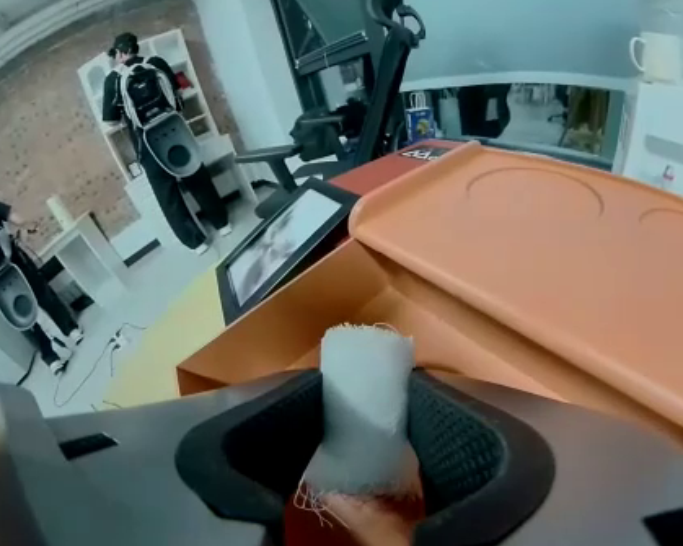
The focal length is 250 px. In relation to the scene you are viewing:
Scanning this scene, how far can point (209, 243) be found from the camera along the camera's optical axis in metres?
2.080

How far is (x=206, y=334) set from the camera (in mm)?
225

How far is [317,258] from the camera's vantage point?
0.206 m

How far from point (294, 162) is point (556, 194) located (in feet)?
7.191

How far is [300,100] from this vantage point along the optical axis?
1.787m

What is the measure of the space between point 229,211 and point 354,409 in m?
2.857

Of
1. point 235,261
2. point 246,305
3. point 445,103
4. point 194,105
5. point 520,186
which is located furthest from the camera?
point 194,105

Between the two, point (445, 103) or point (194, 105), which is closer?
point (445, 103)

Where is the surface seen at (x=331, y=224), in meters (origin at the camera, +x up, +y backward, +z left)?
(0.040, -0.200, 0.008)

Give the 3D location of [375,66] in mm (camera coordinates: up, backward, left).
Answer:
(1154, -1098, -164)

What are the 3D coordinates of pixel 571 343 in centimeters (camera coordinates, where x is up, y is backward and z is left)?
(-2.5, -6.0, -7.4)

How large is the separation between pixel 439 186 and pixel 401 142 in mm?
1309

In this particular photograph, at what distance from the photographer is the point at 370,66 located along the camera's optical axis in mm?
1216

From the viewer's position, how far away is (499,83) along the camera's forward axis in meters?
0.796

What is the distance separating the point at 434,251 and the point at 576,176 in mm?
118

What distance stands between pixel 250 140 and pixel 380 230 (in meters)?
2.898

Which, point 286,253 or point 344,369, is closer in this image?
point 344,369

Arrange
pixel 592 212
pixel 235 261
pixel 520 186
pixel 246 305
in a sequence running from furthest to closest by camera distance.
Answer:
pixel 235 261 → pixel 246 305 → pixel 520 186 → pixel 592 212

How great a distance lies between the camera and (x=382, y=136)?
74.7 centimetres

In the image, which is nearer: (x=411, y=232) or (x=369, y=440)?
(x=369, y=440)

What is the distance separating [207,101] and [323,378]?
3.148 metres

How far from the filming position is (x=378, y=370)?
0.092m

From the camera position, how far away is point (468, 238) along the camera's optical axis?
0.108 meters
